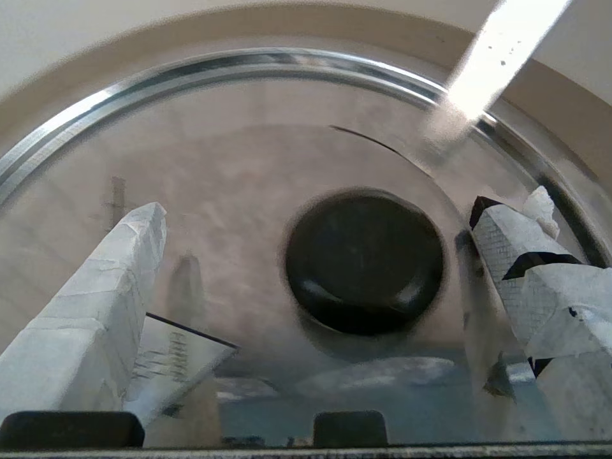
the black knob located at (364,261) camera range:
11.4 cm
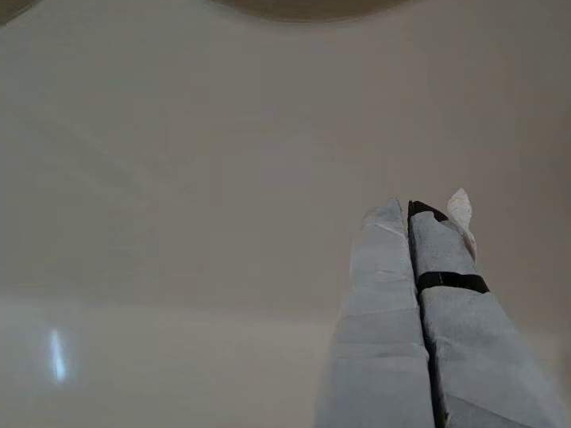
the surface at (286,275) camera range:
33.1 cm
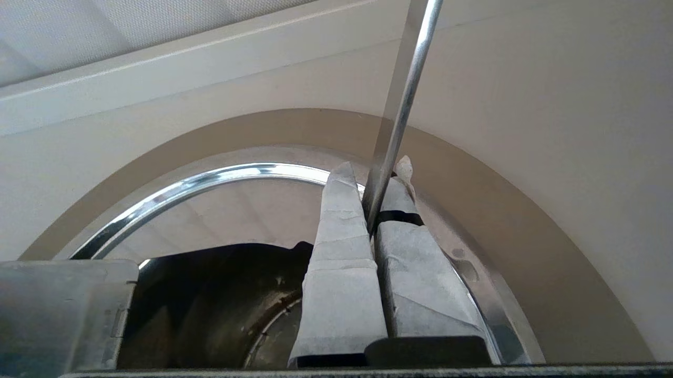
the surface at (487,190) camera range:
14.8 cm
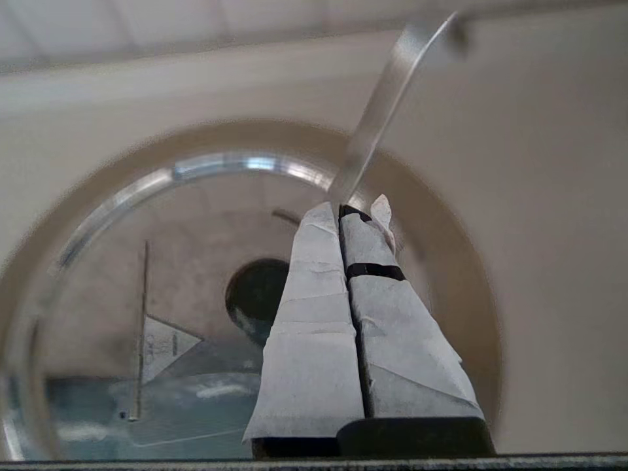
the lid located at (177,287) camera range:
25.8 cm
